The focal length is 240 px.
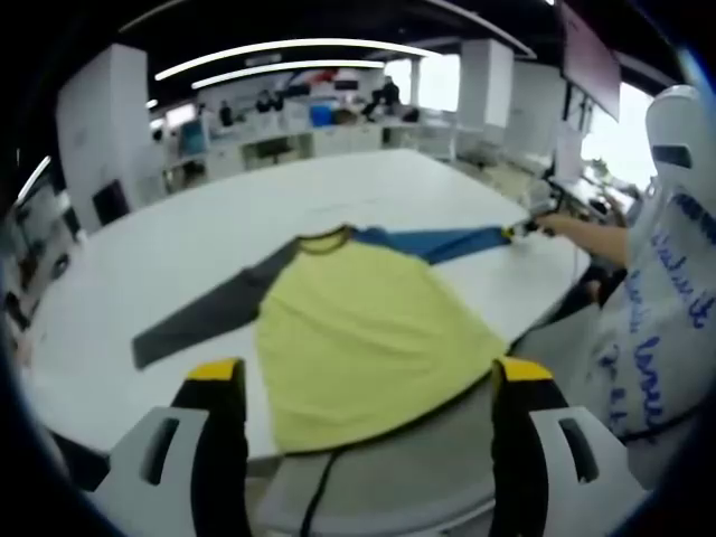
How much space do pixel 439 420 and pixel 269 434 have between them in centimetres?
22.4

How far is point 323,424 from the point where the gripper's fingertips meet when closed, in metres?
0.204

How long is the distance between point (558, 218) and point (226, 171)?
2599mm

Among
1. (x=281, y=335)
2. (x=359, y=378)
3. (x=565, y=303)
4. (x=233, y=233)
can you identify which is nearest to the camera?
(x=359, y=378)

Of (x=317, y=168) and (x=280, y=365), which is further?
(x=317, y=168)

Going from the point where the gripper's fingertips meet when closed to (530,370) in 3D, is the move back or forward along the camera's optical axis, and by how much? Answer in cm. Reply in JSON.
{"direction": "back", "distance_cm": 4.3}

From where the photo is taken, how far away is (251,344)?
13.39 inches

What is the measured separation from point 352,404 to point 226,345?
23.0cm

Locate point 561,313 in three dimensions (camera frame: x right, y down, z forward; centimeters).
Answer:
(43.4, 11.6, 39.1)

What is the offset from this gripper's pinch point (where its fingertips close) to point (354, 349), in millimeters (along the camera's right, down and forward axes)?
(-16, 81, 216)

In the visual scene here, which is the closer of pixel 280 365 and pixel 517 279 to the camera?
pixel 280 365

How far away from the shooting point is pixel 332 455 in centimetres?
21.6

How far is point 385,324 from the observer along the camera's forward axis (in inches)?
14.78

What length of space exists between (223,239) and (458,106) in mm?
4850

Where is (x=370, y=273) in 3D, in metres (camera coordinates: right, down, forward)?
(0.009, 0.023, 0.471)

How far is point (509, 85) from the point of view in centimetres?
289.4

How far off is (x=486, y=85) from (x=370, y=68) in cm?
284.2

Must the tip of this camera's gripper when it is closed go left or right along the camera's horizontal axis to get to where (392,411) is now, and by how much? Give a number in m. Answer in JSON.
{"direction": "right", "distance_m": 0.036}

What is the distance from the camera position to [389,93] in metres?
3.264

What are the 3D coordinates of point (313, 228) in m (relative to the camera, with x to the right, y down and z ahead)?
(-0.138, -0.086, 0.610)

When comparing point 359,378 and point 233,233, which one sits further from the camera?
point 233,233

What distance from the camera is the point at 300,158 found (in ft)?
9.844

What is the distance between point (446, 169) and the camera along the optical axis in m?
1.050

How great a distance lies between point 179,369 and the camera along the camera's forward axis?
278 millimetres

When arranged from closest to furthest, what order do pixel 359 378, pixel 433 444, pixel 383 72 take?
pixel 433 444 → pixel 359 378 → pixel 383 72

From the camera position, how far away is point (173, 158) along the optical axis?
172.3 cm

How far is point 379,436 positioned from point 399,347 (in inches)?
5.56
